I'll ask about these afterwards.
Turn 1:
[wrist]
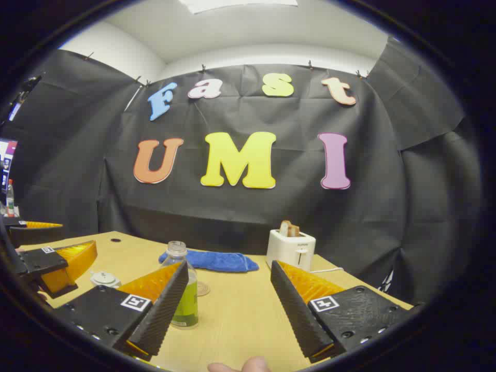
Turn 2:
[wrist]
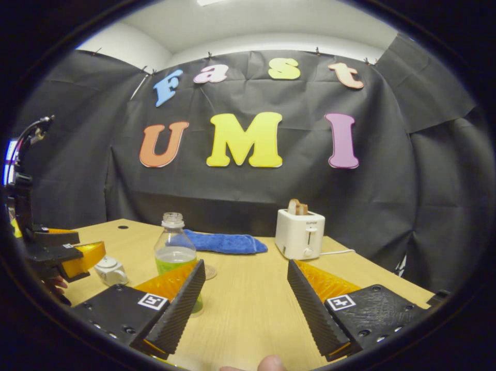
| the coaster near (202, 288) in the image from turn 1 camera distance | 35.8 cm. |
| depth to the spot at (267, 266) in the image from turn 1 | 57.3 cm. |
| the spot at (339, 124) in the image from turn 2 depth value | 65.0 cm. |
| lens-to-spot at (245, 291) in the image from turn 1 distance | 37.0 cm. |
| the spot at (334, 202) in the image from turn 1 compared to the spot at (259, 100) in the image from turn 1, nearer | The spot at (334, 202) in the image from turn 1. |
